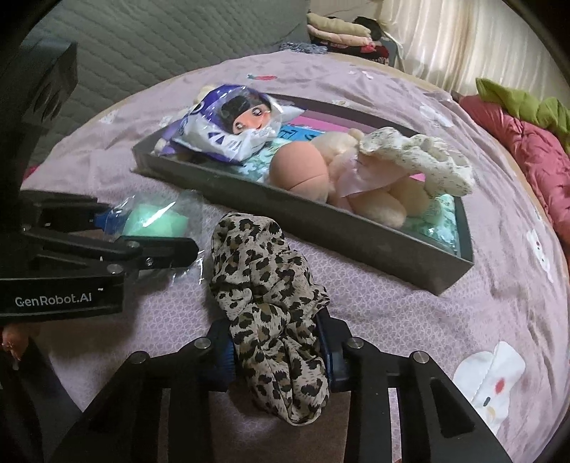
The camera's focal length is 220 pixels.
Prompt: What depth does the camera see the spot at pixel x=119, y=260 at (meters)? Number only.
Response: 0.078

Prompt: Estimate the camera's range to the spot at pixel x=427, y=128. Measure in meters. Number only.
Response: 0.287

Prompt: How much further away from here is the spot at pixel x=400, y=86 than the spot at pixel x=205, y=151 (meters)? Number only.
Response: 0.355

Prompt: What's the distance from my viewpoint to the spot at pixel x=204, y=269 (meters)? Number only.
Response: 0.133

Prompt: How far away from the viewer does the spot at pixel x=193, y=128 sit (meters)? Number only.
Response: 0.138

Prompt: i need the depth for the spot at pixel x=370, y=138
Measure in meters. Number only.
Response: 0.139

